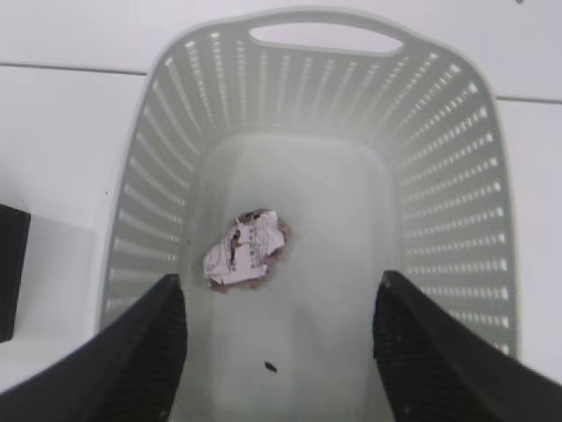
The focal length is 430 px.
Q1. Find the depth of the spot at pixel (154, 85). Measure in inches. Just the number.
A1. 7.1

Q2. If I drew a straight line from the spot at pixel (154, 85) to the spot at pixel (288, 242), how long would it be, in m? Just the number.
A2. 0.119

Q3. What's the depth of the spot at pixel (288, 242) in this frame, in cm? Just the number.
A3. 25.5

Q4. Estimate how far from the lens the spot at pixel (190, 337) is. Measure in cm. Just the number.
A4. 23.9

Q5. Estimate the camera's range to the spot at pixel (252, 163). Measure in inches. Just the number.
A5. 10.4

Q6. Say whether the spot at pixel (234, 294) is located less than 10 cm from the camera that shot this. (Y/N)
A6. N

